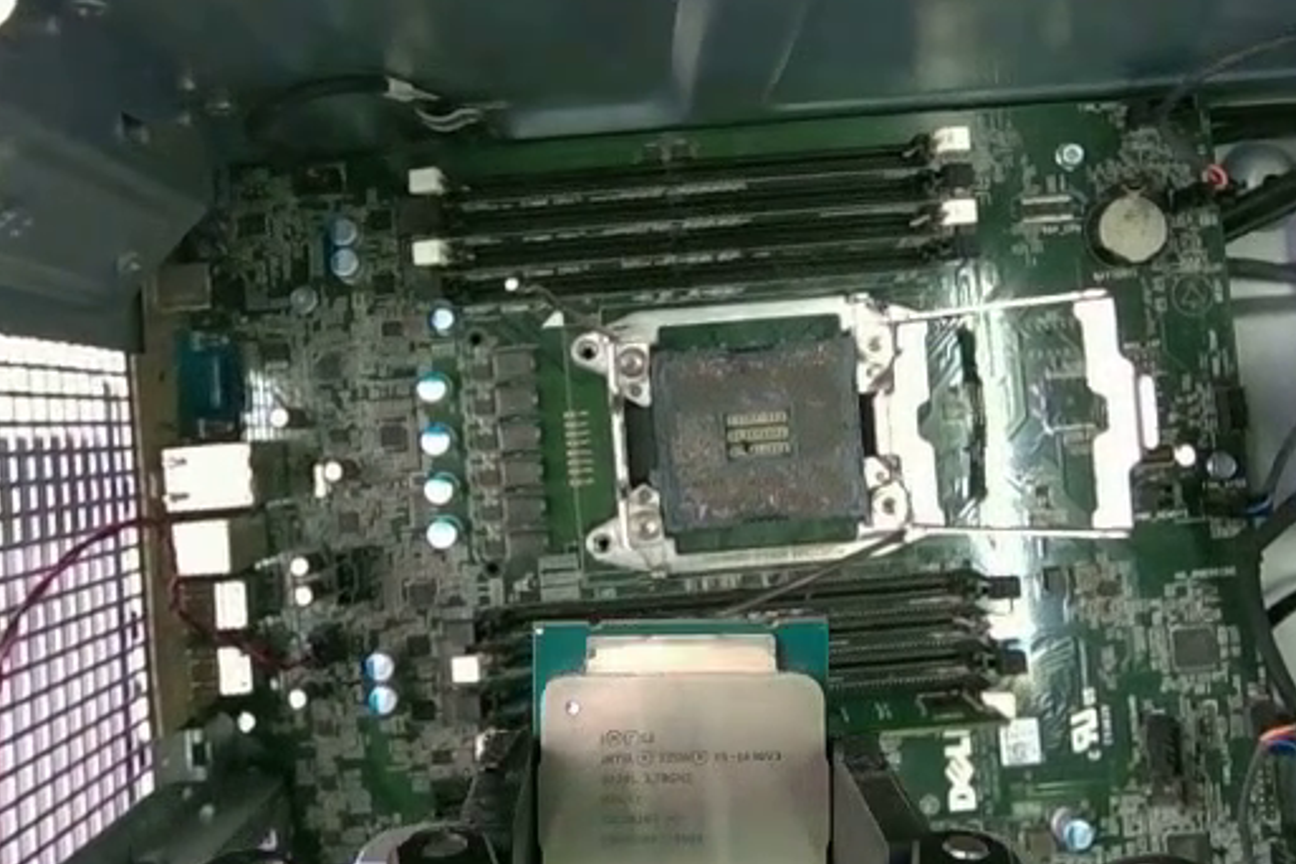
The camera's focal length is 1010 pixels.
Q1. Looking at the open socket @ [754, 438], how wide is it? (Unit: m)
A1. about 0.071 m

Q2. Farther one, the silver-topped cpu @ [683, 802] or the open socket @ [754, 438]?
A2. the open socket

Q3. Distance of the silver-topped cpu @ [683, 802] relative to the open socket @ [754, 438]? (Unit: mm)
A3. about 150 mm

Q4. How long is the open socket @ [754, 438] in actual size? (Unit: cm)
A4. about 13.8 cm

